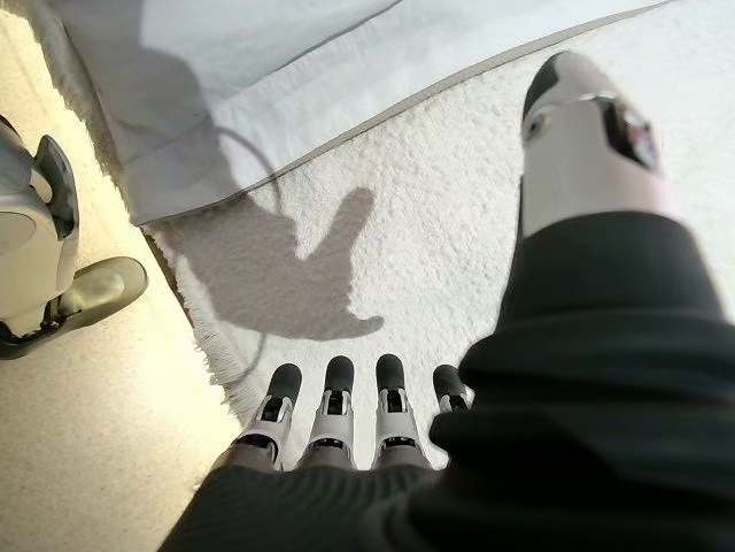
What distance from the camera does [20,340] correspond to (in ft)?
1.271

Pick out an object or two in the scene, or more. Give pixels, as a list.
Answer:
- fluffy white blanket (459, 219)
- sheet (230, 69)
